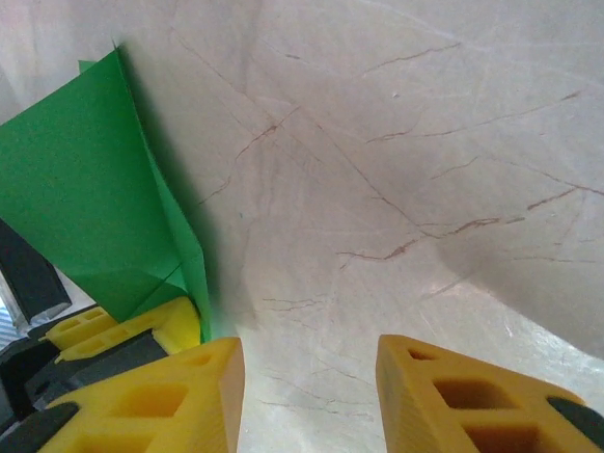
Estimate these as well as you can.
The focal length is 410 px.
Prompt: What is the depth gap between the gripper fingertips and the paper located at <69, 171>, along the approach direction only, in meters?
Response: 0.089

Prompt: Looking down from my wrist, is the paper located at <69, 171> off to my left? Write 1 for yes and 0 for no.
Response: 1

